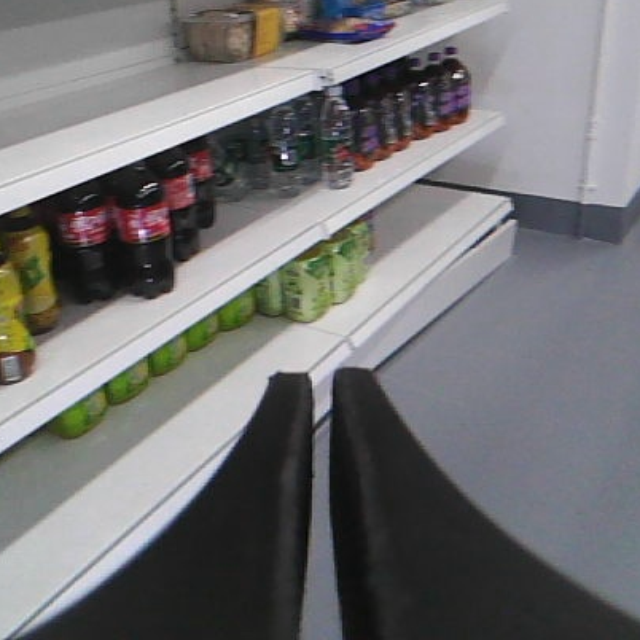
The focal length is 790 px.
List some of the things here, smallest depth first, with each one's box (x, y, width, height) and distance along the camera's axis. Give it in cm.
- yellow bottle: [2, 207, 58, 127]; 112.6 cm
- dark cola bottle: [53, 180, 65, 124]; 120.0 cm
- dark cola bottle: [110, 161, 65, 138]; 121.9 cm
- dark cola bottle: [146, 148, 53, 113]; 133.3 cm
- dark cola bottle: [181, 135, 36, 94]; 146.3 cm
- yellow package: [236, 3, 47, 54]; 159.2 cm
- clear plastic bottle: [267, 105, 34, 92]; 163.8 cm
- clear plastic bottle: [320, 86, 33, 103]; 164.0 cm
- white shelf: [263, 0, 246, 84]; 178.2 cm

